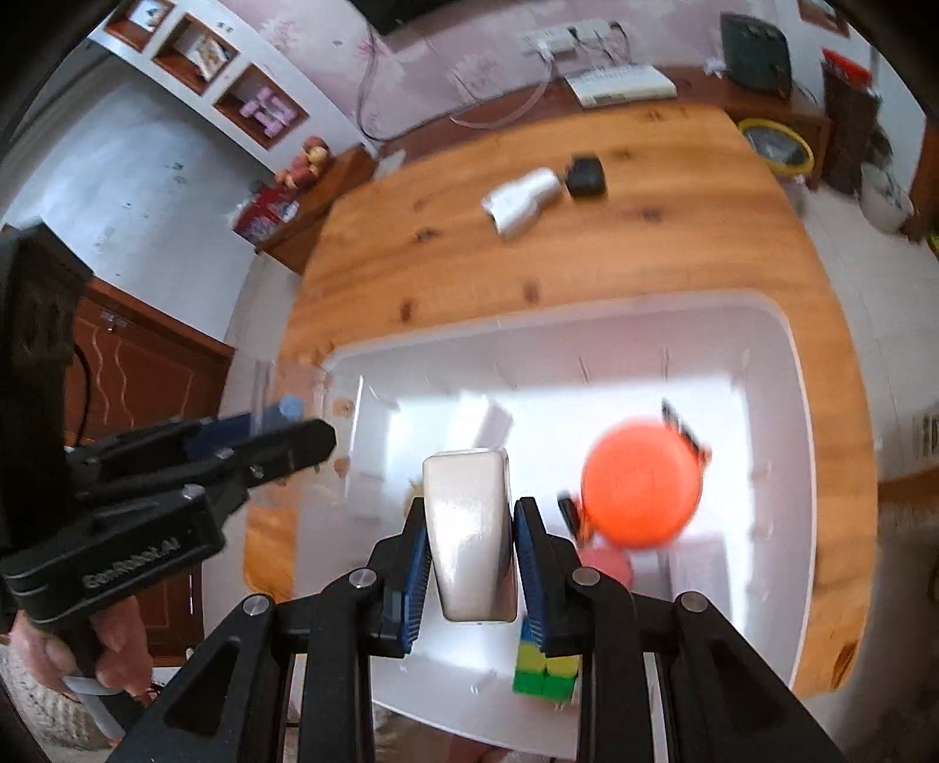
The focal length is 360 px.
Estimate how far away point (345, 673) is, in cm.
4.9
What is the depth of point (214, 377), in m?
1.912
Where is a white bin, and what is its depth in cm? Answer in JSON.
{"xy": [787, 411], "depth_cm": 13.4}
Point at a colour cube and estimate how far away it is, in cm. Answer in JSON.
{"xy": [545, 669], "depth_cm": 15.9}
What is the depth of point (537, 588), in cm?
7.9
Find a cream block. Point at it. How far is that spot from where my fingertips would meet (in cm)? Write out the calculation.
Where the fingertips would meet: at (478, 515), depth: about 12.9 cm
Cream block: at (470, 528), depth: about 9.7 cm
Forward = object depth - fingertip depth = 9.7 - 12.9 = -3.2 cm
Right of the fingertips: about -0.2 cm
Down from the fingertips: about -0.5 cm
Total distance = sqrt(forward^2 + right^2 + down^2) = sqrt((-3.2)^2 + (-0.2)^2 + (-0.5)^2) = 3.2 cm
